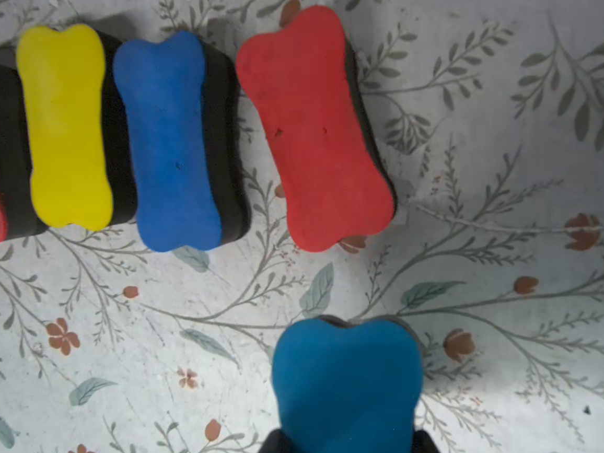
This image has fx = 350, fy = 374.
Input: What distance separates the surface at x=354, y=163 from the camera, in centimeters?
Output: 11.4 cm.
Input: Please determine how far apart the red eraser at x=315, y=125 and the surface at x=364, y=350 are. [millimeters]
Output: 69 mm.
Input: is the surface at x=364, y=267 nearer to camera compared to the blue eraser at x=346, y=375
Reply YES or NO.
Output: NO.
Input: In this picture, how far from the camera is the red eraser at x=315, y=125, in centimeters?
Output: 11.7 cm.
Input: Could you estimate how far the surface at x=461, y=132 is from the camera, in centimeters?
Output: 12.1 cm.
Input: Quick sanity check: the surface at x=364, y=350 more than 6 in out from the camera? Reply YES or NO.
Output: NO.
